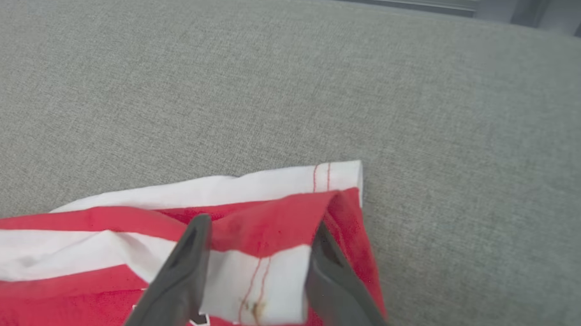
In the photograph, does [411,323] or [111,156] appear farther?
[111,156]

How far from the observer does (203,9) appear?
0.196 meters

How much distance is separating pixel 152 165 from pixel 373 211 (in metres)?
0.114

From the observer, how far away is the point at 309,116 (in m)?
0.151

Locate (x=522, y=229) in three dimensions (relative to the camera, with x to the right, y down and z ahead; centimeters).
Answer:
(8.2, 2.4, 11.8)

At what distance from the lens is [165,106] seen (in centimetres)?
17.4

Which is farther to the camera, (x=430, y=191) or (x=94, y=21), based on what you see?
(x=94, y=21)

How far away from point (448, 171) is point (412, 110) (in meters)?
0.030

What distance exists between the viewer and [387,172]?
135 millimetres

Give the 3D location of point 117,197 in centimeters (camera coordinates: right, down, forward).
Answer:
(-9.2, 1.8, 15.6)

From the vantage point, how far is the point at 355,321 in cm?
6.8

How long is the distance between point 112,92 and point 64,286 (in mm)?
118

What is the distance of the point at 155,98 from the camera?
17.8 cm

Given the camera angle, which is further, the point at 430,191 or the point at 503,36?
the point at 503,36

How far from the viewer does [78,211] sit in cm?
15.3

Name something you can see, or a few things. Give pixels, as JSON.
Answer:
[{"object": "leg hem", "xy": [257, 289]}]

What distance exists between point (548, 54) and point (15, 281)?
268 mm

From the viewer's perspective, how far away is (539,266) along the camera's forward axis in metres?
0.113
